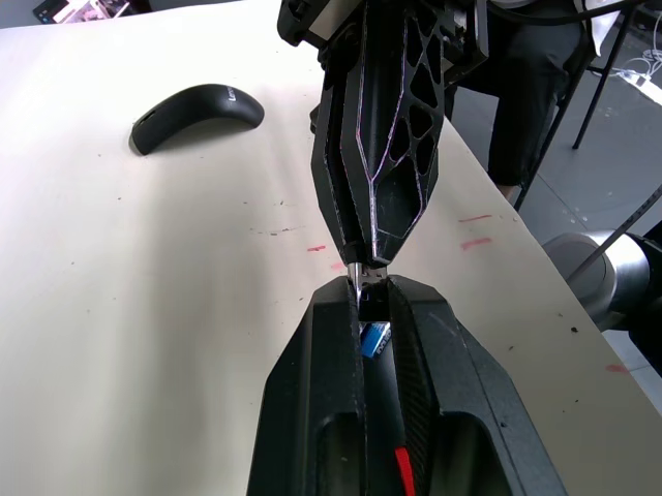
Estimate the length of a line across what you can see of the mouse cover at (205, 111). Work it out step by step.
Physical size ≈ 10.9 cm
Edge pixels: (131, 130), (255, 99)
Size in pixels = √((255 - 131)² + (130 - 99)²) = 128 px
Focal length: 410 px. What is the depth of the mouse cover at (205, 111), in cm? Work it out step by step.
Depth = focal length · physical size / size in pixels = 410 · 10.9 / 128 = 34.9 cm
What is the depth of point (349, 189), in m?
0.10
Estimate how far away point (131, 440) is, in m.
0.19
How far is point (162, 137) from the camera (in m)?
0.34
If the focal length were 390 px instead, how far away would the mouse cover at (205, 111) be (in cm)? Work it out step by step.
Depth = focal length · physical size / size in pixels = 390 · 10.9 / 128 = 33.2 cm
